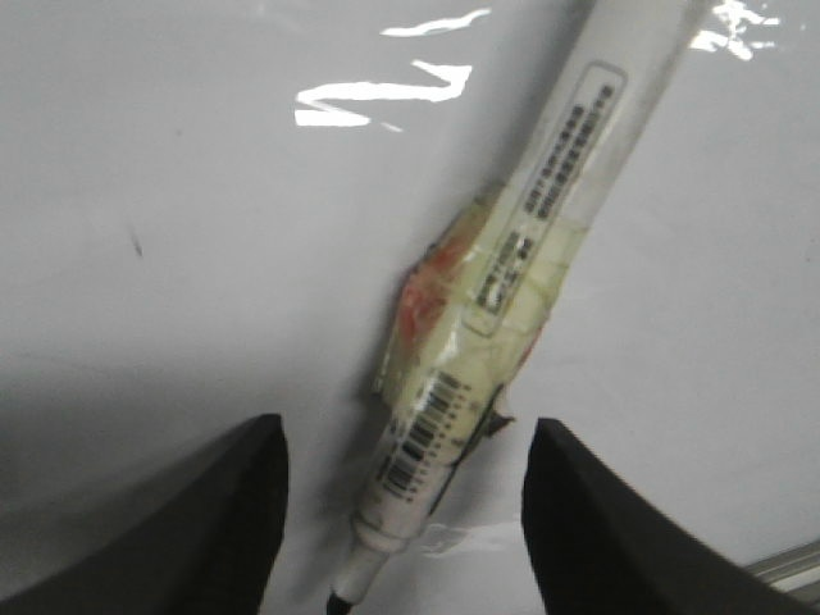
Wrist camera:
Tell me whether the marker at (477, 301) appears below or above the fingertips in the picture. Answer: The marker at (477, 301) appears above the fingertips in the picture.
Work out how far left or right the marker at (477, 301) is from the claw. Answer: That's 0.4 in right.
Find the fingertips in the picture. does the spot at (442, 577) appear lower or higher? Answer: The spot at (442, 577) is lower in the picture.
